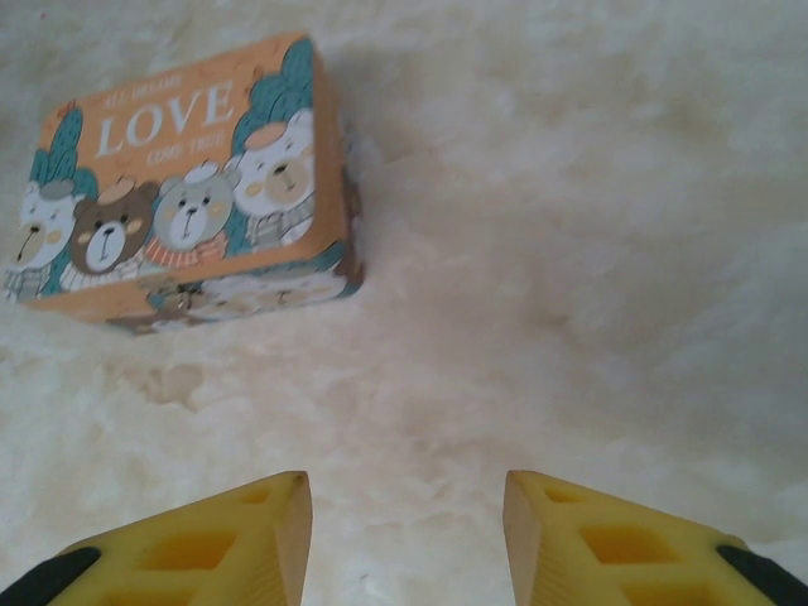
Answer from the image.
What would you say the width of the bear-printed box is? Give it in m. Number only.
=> 0.18
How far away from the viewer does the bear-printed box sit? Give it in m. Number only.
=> 0.24
